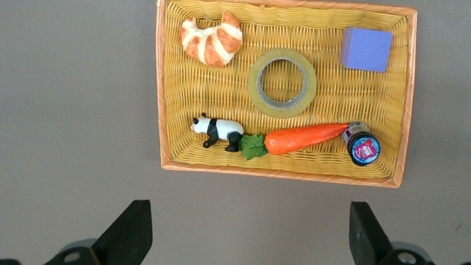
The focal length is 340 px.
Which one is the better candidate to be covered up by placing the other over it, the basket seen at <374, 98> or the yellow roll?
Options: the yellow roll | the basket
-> the yellow roll
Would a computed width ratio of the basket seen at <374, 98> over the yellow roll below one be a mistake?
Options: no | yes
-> yes
